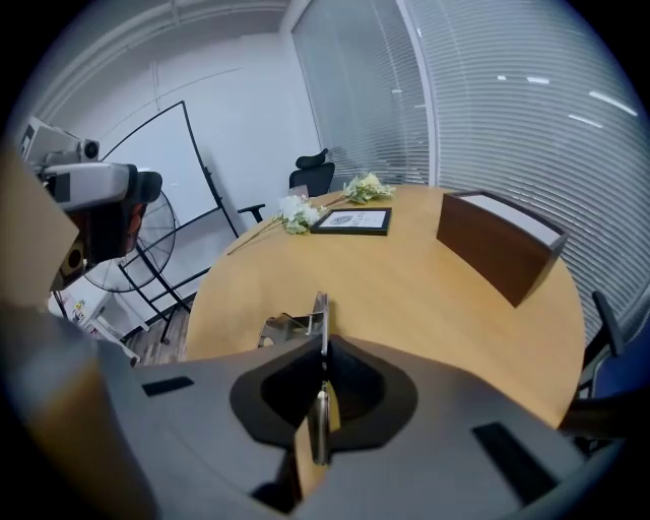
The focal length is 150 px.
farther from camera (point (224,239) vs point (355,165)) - point (224,239)
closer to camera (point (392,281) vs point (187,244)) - point (392,281)
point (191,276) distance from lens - 1.33 meters
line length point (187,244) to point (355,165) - 1.73 meters
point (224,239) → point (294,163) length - 1.03 meters
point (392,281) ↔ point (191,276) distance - 1.93 meters
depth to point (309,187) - 1.26 meters
